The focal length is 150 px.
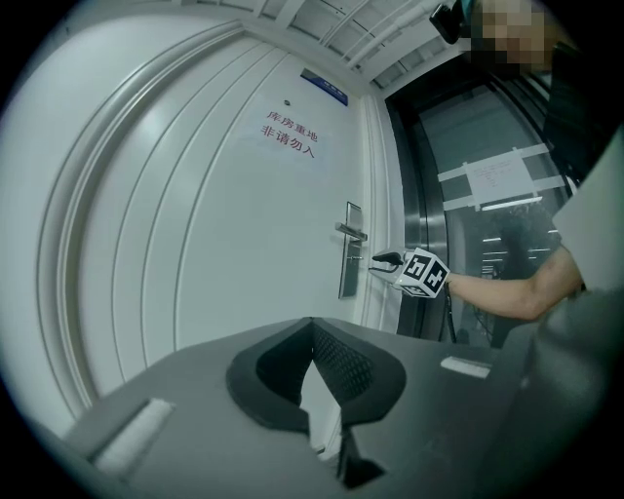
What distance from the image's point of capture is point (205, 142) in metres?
0.273

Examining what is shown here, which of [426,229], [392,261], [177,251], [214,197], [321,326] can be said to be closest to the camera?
[321,326]

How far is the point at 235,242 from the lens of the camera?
0.311 m

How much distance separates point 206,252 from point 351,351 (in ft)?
1.079

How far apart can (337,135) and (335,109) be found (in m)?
0.181

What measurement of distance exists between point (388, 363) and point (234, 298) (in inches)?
13.16

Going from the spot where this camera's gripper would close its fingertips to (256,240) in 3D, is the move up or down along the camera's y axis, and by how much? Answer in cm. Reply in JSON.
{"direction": "up", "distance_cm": 6.7}

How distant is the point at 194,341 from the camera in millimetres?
242

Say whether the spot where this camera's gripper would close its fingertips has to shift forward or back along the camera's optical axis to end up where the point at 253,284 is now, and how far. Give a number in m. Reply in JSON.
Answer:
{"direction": "forward", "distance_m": 0.217}

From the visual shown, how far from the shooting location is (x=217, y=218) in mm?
293

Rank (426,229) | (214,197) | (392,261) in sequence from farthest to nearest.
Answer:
(426,229) > (392,261) > (214,197)

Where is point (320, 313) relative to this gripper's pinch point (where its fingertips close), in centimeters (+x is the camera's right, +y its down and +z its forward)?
(1.7, 14.9, 30.5)

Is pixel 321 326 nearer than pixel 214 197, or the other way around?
pixel 321 326

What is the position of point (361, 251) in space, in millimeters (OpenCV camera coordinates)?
(172, 21, 499)

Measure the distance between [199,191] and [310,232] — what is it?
299 millimetres

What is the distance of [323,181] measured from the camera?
1.478 feet

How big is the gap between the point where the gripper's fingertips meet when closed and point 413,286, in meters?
0.240

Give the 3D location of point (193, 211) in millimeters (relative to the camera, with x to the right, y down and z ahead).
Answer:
(-258, -76, 265)

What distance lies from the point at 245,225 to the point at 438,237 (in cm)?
83.6

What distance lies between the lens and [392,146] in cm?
70.9

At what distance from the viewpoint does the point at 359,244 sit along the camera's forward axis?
1.633 feet

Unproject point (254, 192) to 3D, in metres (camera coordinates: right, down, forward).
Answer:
(-0.142, -0.133, 0.340)

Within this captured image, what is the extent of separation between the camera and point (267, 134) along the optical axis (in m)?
0.360

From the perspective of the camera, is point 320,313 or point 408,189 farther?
point 408,189

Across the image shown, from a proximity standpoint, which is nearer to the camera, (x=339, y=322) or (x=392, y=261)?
(x=339, y=322)

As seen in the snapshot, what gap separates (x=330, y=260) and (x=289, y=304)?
0.578 feet

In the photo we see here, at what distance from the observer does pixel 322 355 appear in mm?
88
